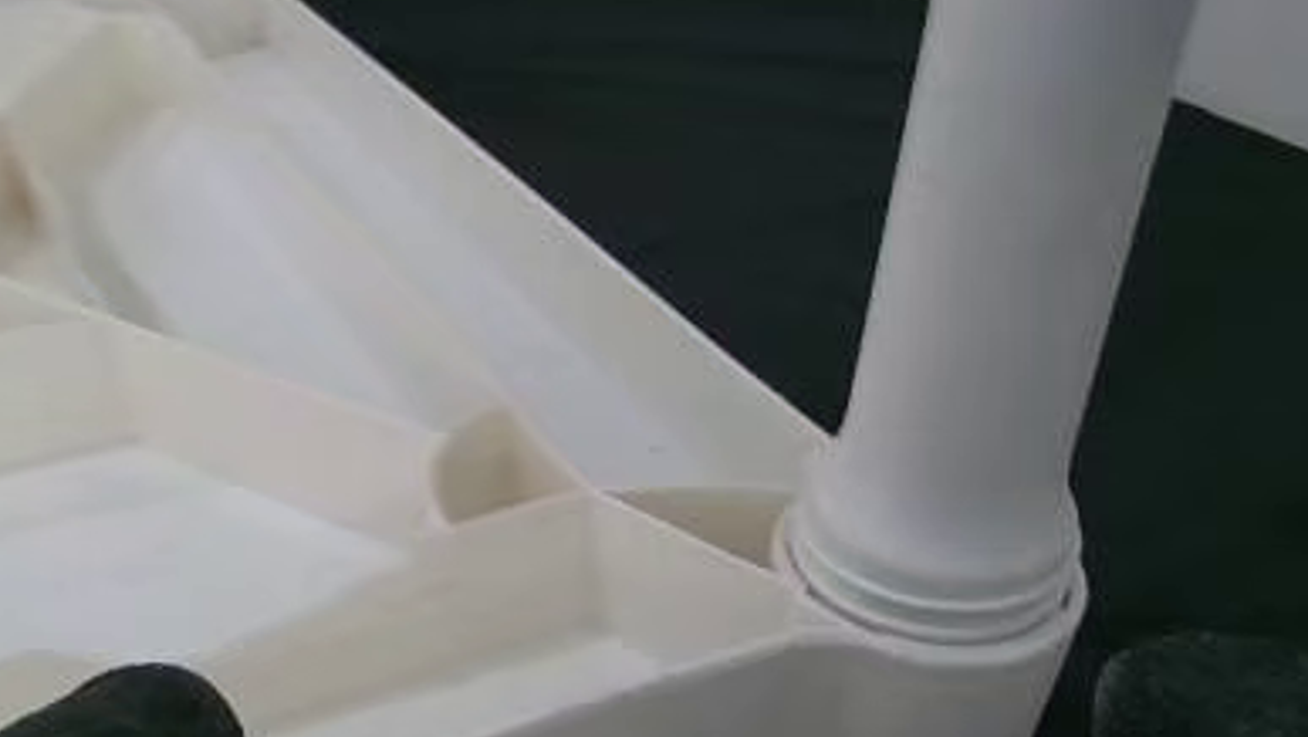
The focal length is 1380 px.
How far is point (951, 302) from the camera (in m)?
0.199
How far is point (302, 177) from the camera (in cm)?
41.8
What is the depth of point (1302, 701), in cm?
8.0
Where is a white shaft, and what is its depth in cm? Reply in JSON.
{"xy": [931, 532], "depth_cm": 21.7}
